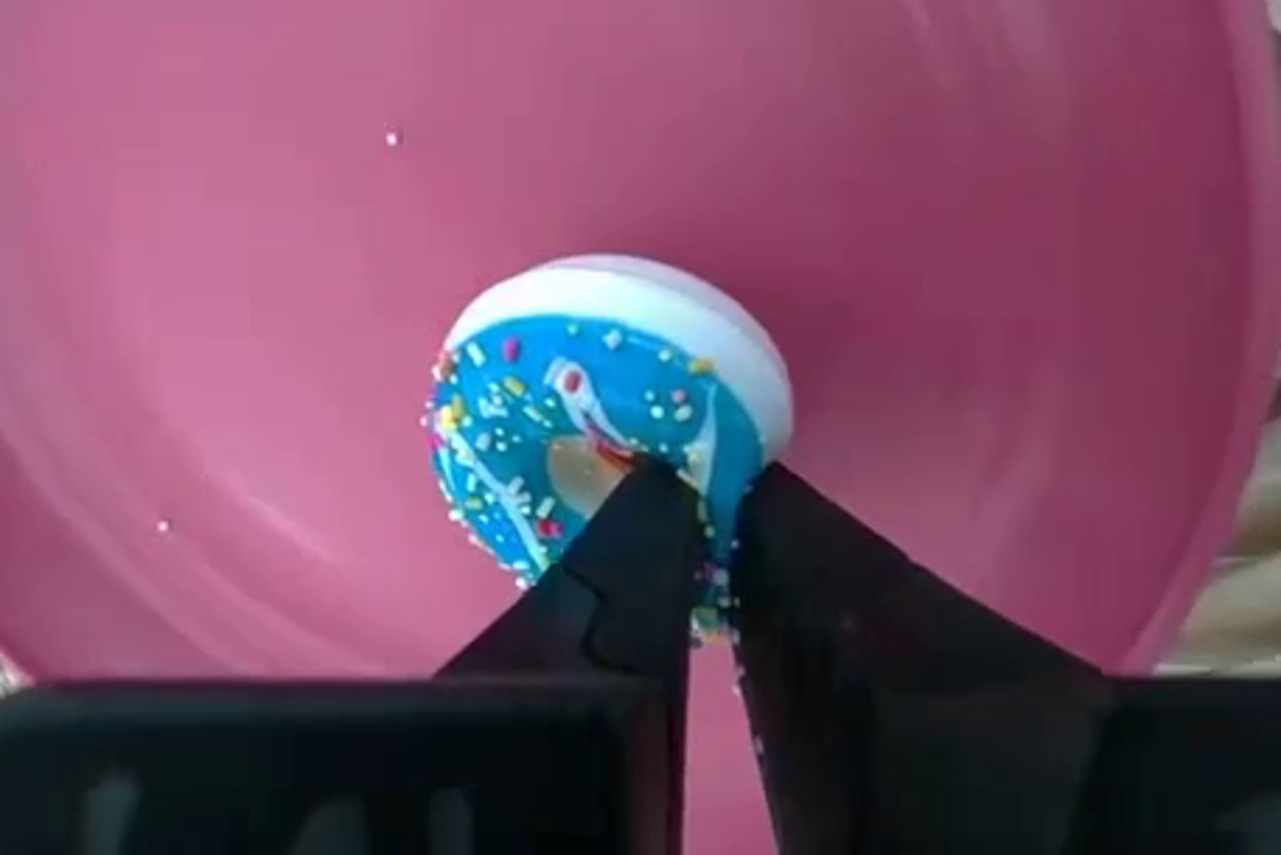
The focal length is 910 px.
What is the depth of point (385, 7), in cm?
11.1
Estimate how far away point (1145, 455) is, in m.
0.091
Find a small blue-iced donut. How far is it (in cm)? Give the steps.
Position in the image: (604, 365)
Opposite edges: (436, 387), (763, 466)
Apparent size = √((763 - 436)² + (466 - 387)²) = 336 px
True size ≈ 4.1 cm
Depth = focal length · true size / apparent size = 910 · 4.1 / 336 = 11.1 cm
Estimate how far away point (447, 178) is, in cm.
11.9
